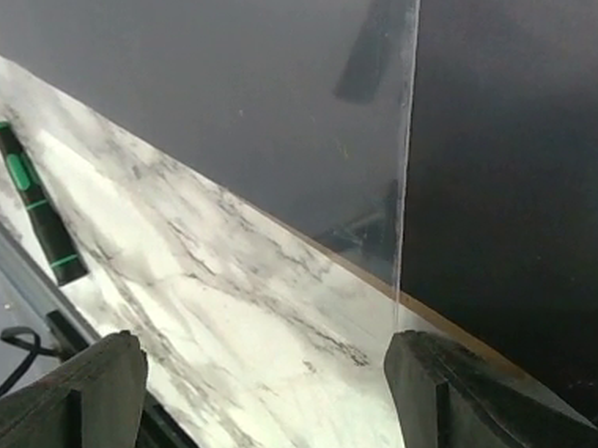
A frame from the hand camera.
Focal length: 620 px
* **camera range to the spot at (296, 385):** 21.1 centimetres.
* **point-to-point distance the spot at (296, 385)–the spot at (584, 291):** 12.8 centimetres.
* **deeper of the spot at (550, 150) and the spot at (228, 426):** The spot at (228, 426).
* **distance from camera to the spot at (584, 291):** 10.1 centimetres.
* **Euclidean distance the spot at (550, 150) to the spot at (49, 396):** 8.9 centimetres.
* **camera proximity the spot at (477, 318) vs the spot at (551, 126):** The spot at (551, 126).
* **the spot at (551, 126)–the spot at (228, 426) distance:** 23.2 centimetres.
